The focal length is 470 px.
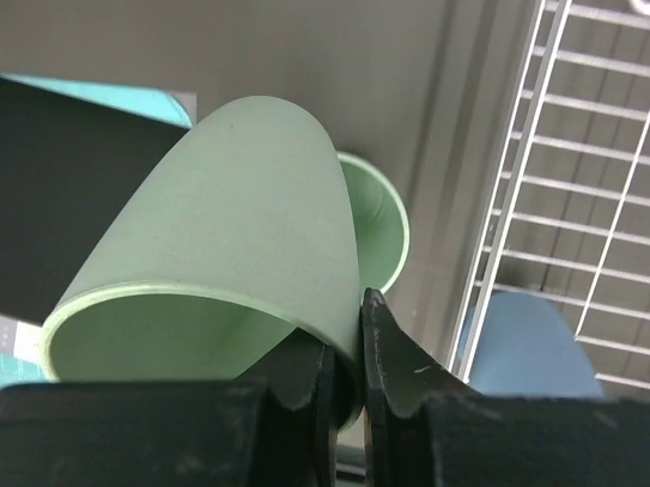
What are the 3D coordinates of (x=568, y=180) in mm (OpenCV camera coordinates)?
(183, -48, 341)

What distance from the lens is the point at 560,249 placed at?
1.167 ft

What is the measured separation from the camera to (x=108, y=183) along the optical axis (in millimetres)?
383

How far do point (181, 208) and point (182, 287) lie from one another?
2.6 centimetres

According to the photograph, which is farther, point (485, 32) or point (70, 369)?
point (485, 32)

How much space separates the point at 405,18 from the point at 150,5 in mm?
187

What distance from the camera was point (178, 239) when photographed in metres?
0.103

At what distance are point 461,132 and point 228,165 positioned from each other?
25.9cm

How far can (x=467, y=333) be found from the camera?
324mm

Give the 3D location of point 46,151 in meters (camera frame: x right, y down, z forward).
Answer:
(-0.223, -0.074, 0.382)

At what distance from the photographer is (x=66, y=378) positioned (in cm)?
11.7

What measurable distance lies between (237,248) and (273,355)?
0.082 ft

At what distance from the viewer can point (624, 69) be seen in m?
0.315

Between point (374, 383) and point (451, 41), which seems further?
point (451, 41)

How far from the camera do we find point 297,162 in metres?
0.136

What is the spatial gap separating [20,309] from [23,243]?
0.061m

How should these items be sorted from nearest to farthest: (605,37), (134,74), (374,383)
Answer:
(374,383) → (605,37) → (134,74)

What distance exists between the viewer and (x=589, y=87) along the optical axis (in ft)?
1.053

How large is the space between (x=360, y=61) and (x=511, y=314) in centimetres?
20.7

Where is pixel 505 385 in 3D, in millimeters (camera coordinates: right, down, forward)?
(101, 80, 256)

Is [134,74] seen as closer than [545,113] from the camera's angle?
No

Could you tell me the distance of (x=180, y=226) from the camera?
0.106 m

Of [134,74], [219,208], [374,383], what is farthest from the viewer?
[134,74]
